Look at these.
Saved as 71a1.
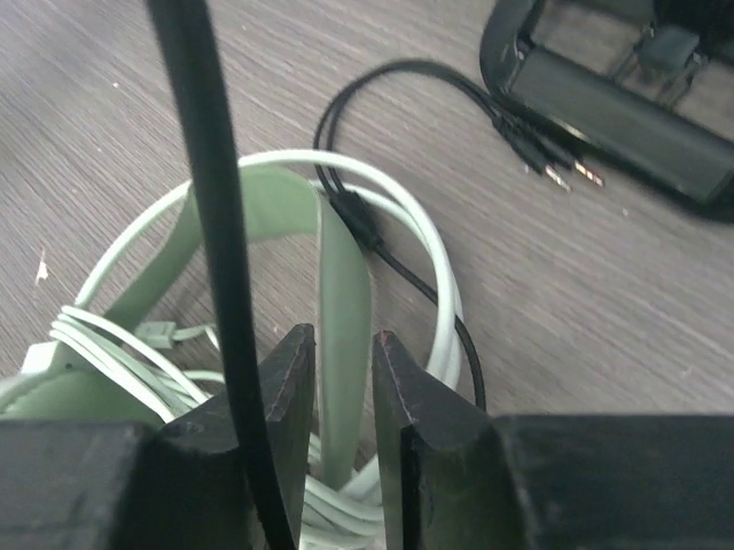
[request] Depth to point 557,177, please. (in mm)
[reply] 214 mm
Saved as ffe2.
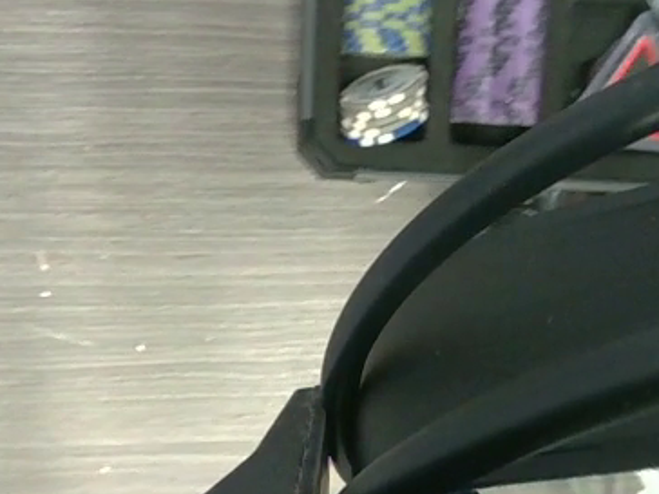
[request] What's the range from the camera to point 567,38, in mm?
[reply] 364 mm
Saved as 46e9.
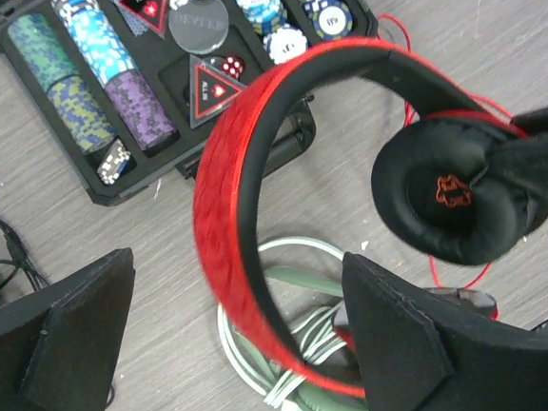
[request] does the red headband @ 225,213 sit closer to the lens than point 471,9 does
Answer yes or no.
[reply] Yes
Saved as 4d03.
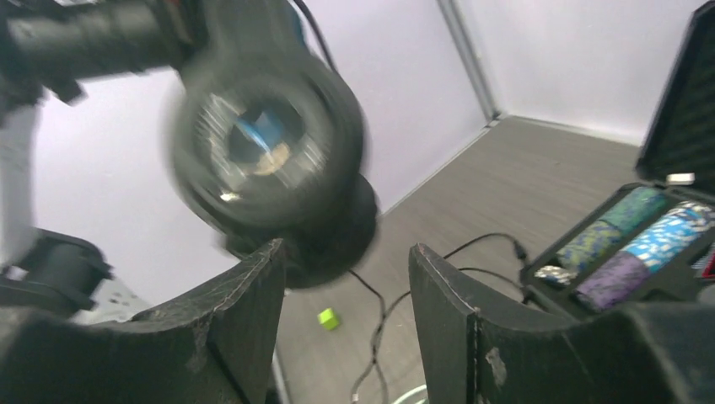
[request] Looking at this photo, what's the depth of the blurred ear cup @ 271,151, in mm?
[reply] 166 mm
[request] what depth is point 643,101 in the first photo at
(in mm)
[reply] 191 mm
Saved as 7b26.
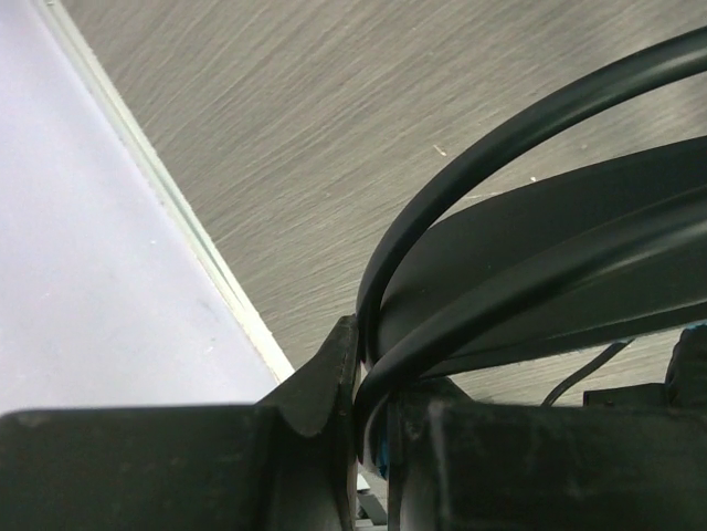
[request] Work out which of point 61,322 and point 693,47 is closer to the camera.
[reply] Point 693,47
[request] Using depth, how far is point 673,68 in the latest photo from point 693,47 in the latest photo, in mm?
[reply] 4 mm
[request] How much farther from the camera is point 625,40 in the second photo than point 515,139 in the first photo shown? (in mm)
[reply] 149 mm
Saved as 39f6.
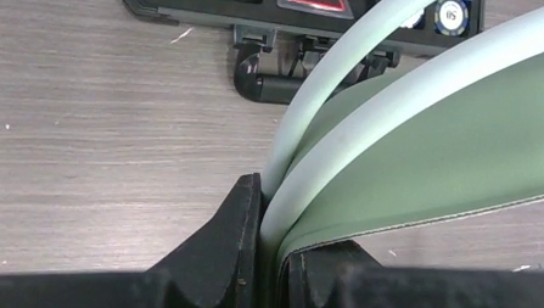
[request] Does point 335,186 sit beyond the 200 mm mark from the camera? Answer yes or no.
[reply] No
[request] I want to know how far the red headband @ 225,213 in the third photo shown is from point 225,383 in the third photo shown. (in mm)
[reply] 384 mm
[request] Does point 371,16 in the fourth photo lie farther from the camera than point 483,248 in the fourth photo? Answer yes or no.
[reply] Yes
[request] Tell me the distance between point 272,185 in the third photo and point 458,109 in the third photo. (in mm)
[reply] 258 mm
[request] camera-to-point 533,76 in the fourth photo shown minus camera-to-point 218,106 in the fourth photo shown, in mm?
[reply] 565 mm
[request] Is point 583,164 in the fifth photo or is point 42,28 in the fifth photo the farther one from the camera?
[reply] Point 42,28 in the fifth photo
